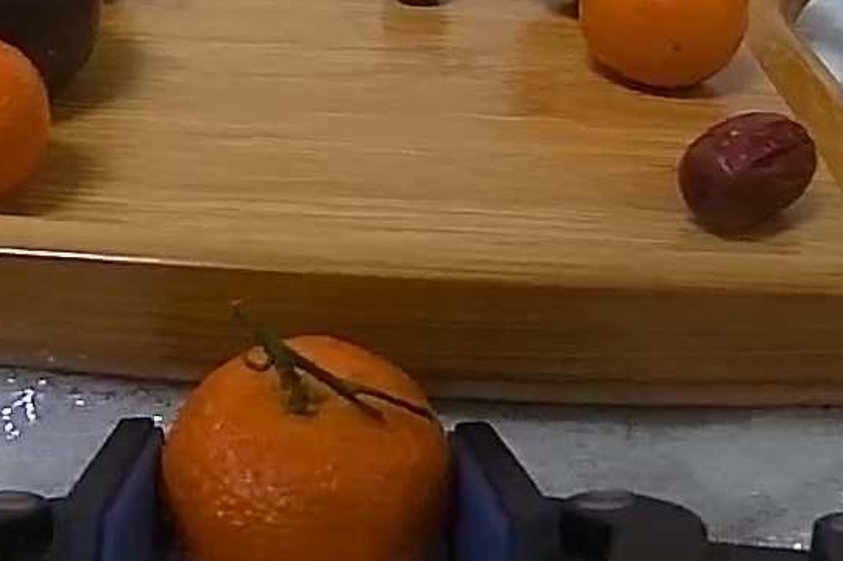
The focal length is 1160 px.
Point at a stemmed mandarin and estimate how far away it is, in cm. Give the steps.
Position in the image: (307, 477)
Opposite edges: (166, 496), (450, 461)
Size in the image = √((450 − 166)² + (496 − 461)²) = 286 px
Actual size ≈ 3.3 cm
Depth = focal length × actual size ÷ size in the image = 1160 × 3.3 ÷ 286 = 13.4 cm
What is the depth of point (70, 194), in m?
0.23
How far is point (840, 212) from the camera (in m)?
0.22
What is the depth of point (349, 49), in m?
0.30
